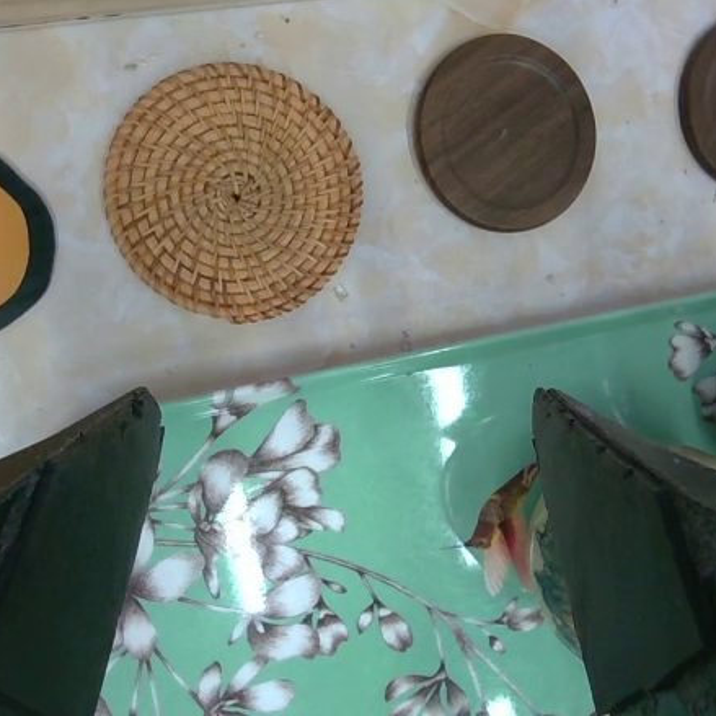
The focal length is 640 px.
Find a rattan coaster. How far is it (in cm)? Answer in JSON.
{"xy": [234, 185], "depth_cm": 26.7}
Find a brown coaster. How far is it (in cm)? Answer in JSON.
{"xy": [503, 121], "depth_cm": 29.1}
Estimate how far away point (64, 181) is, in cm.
25.7
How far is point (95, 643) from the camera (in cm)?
11.2
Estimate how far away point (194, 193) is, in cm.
26.4
